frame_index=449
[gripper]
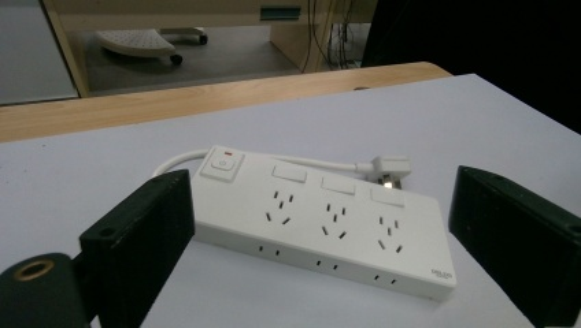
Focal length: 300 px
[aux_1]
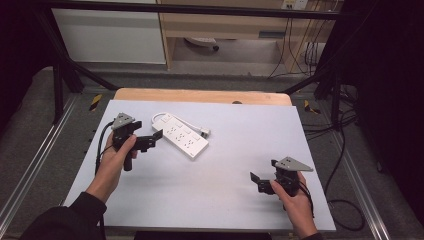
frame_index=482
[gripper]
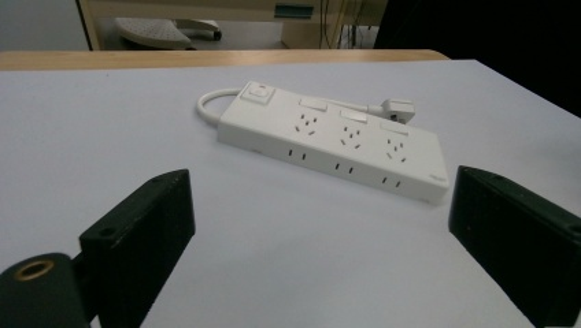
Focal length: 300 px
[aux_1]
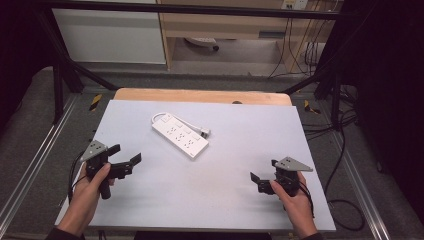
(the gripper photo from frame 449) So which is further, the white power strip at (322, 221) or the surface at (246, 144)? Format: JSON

{"value": "surface at (246, 144)"}

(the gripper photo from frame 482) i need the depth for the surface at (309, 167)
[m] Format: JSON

{"value_m": 0.276}

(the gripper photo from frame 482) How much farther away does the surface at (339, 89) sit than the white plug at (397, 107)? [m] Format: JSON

{"value_m": 0.074}

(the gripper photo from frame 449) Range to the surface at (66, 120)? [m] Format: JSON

{"value_m": 0.336}

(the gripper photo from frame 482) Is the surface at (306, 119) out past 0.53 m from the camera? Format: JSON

{"value": false}

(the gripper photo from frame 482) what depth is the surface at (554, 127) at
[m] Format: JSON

{"value_m": 0.448}

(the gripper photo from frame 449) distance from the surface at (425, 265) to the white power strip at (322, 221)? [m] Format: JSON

{"value_m": 0.081}

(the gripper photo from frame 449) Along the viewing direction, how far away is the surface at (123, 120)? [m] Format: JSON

{"value_m": 0.351}

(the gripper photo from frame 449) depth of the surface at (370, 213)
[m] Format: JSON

{"value_m": 0.245}

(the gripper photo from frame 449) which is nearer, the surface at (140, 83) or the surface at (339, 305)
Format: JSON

{"value": "surface at (339, 305)"}

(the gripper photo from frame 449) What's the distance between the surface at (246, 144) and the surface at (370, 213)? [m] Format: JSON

{"value_m": 0.151}

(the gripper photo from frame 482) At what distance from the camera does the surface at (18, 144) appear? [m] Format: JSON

{"value_m": 0.236}

